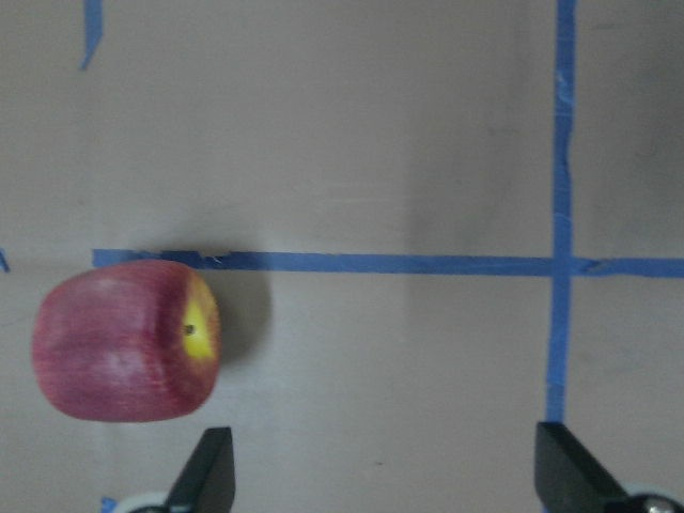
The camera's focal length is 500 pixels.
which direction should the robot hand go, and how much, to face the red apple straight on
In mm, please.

Roughly 103 mm to the left and 14 mm up.

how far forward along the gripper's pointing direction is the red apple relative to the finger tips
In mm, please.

50 mm forward.

